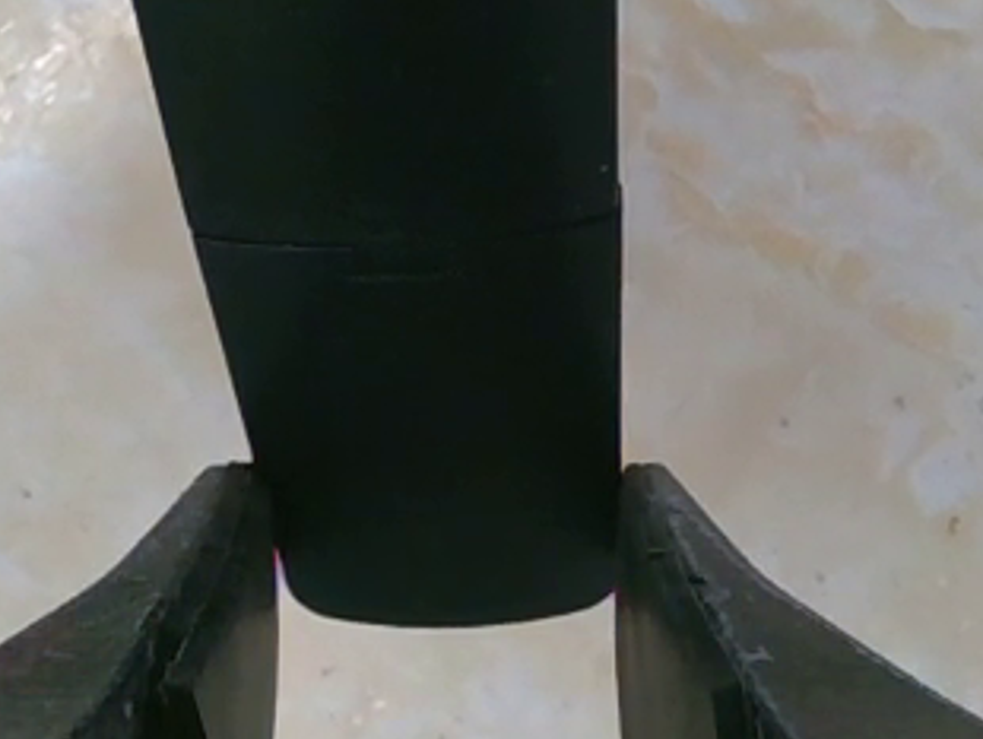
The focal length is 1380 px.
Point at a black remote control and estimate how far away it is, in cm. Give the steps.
Position in the image: (391, 163)
Endpoints: (152, 80), (615, 76)
Apparent span = √((615 - 152)² + (80 - 76)²) = 463 px
Actual span ≈ 3.9 cm
Distance from the camera = focal length × actual span / apparent span = 1380 × 3.9 / 463 = 11.6 cm
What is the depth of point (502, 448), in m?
0.134
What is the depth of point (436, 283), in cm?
12.4
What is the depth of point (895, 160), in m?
0.310
